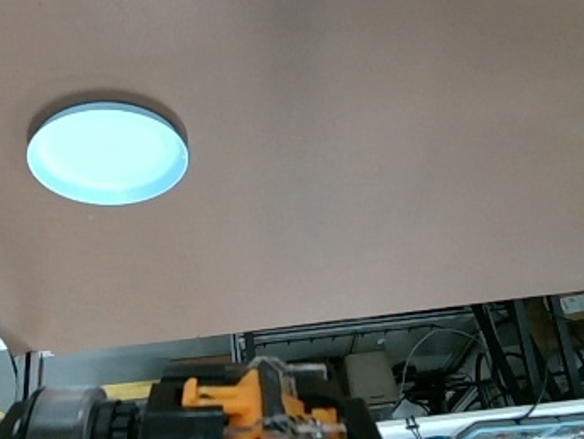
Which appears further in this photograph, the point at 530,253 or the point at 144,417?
the point at 530,253

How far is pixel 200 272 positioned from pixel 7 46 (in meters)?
0.545

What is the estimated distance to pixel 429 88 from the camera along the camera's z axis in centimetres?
75.7

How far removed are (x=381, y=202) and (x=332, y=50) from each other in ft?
1.091

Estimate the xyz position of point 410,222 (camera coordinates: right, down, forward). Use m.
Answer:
(0.179, 0.004, 1.026)

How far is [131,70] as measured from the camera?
658 mm

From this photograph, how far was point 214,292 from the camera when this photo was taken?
44.96 inches

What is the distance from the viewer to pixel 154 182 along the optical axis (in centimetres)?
82.0

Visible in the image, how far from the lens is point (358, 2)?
0.629m

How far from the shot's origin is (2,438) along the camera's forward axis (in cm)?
13.3

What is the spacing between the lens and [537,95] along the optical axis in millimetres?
798

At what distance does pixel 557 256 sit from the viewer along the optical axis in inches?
48.03

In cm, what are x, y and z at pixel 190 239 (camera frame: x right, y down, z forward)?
(-15.3, 3.0, 97.7)

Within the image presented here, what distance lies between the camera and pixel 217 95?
712mm

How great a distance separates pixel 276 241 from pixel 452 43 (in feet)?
1.424

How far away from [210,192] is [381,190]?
0.241m

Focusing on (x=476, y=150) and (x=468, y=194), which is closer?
(x=476, y=150)

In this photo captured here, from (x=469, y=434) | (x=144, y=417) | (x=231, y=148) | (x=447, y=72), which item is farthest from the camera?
(x=469, y=434)

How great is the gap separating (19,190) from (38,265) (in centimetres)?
20.7

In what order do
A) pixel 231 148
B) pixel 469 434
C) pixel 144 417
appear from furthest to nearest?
1. pixel 469 434
2. pixel 231 148
3. pixel 144 417

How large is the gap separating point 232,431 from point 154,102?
61.2 cm

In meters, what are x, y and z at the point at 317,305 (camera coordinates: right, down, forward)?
(0.045, 0.161, 1.257)

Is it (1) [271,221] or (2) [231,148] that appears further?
(1) [271,221]
